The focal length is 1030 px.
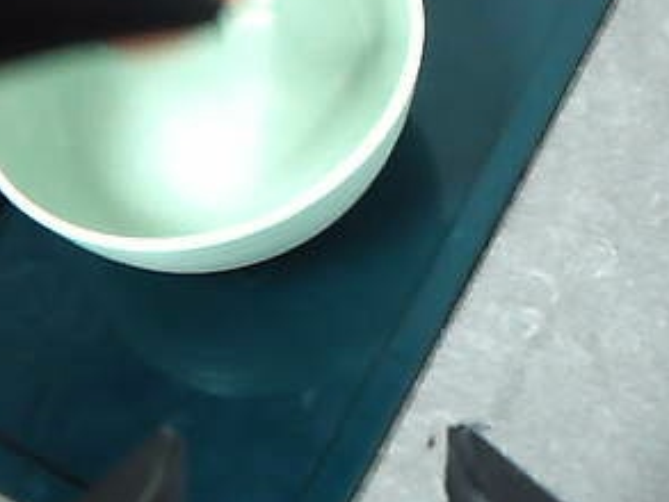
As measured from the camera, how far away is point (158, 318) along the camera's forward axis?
1.057 ft

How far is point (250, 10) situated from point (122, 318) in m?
0.111

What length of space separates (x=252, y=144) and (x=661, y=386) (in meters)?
0.146

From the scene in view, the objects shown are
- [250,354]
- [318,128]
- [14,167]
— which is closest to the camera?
[14,167]

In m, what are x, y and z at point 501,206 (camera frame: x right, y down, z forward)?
(0.051, -0.014, 0.318)

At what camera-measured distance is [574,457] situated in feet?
0.945

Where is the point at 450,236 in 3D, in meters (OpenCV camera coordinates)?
(0.036, -0.005, 0.316)

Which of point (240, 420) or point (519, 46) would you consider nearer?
point (240, 420)

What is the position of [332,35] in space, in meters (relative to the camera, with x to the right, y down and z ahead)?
(-0.001, -0.070, 0.332)

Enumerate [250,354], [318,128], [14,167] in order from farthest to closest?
[318,128] → [250,354] → [14,167]

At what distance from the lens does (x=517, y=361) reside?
302 mm

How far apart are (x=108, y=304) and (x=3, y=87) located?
0.244 ft

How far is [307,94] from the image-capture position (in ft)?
1.109

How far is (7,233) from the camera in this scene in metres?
0.344

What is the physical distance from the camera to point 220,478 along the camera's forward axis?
0.972 ft

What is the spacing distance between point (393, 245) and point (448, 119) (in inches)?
1.92

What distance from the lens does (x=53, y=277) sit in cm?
33.5

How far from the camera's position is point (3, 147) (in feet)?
0.963

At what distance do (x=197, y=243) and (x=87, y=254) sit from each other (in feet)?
0.277

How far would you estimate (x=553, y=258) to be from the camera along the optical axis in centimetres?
31.5

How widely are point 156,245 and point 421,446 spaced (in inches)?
3.75

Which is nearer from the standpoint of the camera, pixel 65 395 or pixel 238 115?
pixel 65 395
